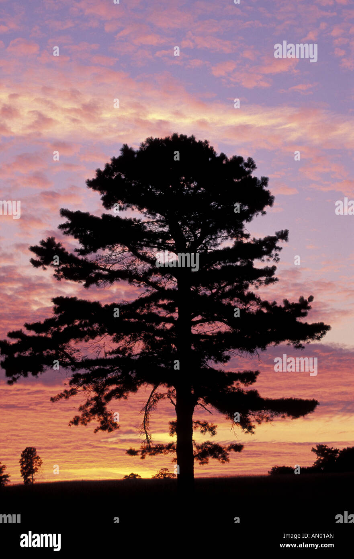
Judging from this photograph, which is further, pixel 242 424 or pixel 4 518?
pixel 242 424

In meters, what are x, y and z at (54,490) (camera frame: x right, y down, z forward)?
(-4.68, 8.00, 18.80)

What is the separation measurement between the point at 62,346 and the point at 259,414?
7.43 meters

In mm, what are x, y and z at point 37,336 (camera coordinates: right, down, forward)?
(-4879, 1995, 17344)

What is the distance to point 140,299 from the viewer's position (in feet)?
57.4

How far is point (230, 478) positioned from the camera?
83.7 ft

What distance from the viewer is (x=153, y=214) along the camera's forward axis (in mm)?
18547

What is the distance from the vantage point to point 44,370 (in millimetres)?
17297

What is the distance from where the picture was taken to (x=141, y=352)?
56.4 ft

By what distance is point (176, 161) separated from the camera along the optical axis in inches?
701

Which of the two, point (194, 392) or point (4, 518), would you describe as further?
point (194, 392)

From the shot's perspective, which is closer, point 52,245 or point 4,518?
point 4,518

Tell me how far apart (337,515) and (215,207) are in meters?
10.6

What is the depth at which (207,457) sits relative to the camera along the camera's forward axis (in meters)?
18.4

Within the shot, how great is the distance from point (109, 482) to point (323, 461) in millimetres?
23612

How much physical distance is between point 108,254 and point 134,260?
974mm

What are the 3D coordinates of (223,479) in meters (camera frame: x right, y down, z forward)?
(2.29, 9.84, 24.28)

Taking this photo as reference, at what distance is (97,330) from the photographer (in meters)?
17.5
